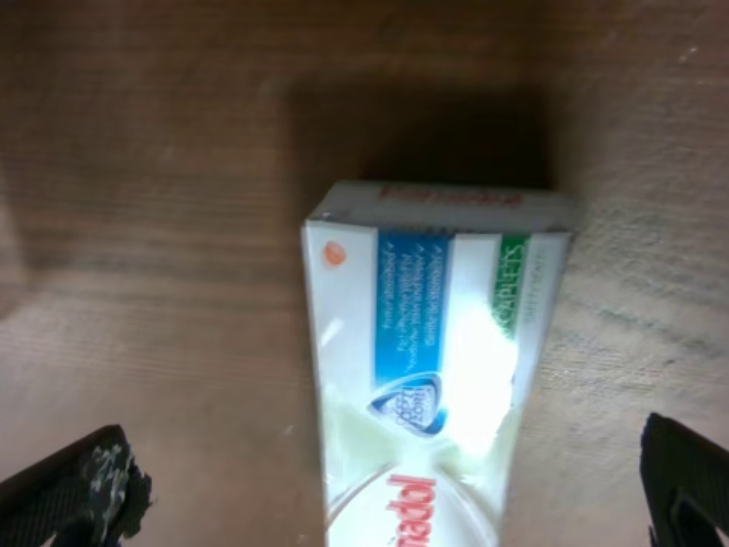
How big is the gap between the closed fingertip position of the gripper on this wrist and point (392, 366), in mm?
20

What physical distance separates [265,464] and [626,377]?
0.399 ft

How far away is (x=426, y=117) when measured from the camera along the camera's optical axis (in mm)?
109

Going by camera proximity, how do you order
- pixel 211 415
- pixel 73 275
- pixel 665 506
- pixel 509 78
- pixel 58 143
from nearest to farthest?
1. pixel 665 506
2. pixel 509 78
3. pixel 58 143
4. pixel 73 275
5. pixel 211 415

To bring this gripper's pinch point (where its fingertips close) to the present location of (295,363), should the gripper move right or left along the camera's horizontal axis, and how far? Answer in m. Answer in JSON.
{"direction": "left", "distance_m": 0.021}

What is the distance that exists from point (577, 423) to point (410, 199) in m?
0.089

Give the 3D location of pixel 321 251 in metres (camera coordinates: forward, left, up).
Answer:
(0.098, 0.009, 0.004)

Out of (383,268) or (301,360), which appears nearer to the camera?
(383,268)

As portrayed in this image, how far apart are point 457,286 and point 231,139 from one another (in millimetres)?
65

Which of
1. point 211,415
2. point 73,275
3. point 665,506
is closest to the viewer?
point 665,506

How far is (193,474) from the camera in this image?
18.5 cm

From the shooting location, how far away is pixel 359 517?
134 mm

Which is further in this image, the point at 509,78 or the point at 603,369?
the point at 603,369

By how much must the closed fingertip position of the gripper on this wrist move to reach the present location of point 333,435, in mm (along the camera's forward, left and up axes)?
(26, 8, -5)

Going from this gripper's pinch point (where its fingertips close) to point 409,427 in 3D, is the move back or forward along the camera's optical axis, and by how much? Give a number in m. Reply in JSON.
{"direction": "forward", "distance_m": 0.021}

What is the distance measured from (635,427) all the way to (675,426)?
6.8 cm

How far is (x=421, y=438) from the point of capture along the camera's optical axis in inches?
4.59

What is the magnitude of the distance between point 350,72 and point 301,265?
0.167 ft

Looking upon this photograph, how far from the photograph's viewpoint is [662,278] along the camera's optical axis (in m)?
0.119

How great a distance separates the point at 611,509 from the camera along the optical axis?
16.1cm

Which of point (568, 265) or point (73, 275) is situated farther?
point (73, 275)

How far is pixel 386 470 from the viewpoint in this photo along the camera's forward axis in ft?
0.406

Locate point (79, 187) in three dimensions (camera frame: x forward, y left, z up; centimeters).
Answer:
(13.2, 7.7, 2.3)

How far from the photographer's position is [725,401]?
13.3 centimetres

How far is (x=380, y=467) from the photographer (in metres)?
0.124

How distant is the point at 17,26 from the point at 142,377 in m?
0.105

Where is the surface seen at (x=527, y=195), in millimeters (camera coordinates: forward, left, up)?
(110, -36, 17)
